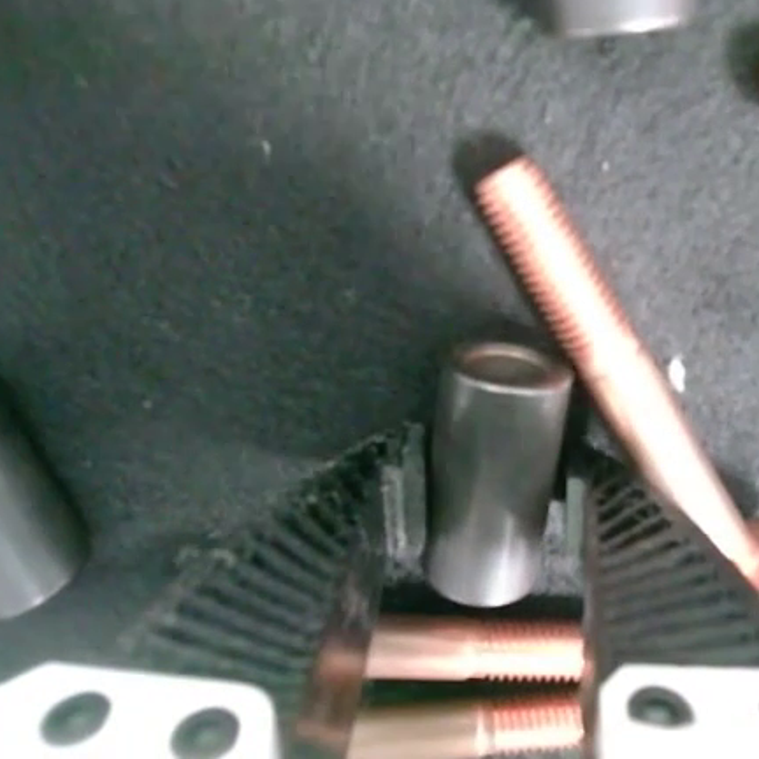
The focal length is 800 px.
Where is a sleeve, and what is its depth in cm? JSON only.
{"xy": [498, 469], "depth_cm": 12.1}
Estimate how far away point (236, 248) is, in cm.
13.5
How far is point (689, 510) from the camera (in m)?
0.140
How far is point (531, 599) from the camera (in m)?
0.160
